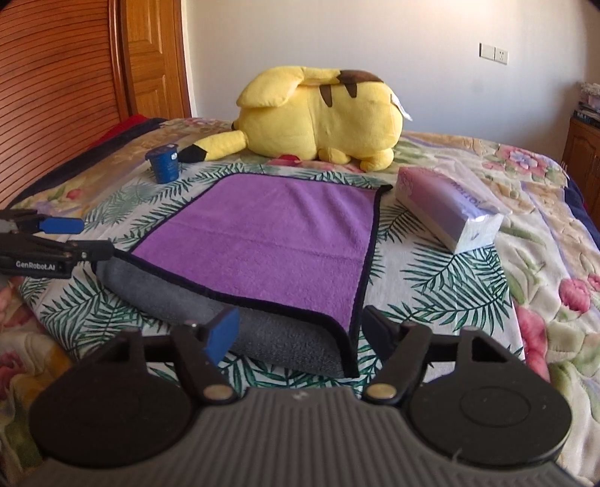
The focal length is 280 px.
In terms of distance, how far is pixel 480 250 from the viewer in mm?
315

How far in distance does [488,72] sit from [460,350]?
5.382 feet

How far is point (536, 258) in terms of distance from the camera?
324mm

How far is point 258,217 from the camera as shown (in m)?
0.372

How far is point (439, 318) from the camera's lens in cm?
23.5

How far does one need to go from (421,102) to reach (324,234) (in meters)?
1.364

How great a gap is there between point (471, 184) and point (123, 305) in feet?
1.483

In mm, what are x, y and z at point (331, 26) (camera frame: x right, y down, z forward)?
(163, -1204, 1163)

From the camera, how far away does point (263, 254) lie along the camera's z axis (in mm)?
309

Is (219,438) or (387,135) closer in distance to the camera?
(219,438)

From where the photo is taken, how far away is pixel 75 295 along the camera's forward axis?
0.252 meters

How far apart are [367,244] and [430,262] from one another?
0.078 meters

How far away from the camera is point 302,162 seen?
0.580 m

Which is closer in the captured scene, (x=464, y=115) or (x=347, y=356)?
(x=347, y=356)

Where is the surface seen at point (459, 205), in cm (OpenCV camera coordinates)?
(19.0, -4.8, 29.3)

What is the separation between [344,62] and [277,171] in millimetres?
1201

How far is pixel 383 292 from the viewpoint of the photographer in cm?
26.7

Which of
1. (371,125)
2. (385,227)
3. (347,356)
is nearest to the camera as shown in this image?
(347,356)

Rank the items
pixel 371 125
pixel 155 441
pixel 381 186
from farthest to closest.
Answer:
pixel 371 125, pixel 381 186, pixel 155 441

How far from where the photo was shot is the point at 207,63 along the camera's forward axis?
149.5 centimetres

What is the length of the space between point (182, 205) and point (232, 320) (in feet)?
1.169

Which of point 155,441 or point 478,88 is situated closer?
point 155,441

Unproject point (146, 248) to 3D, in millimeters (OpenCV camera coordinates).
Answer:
(-197, 4, 314)
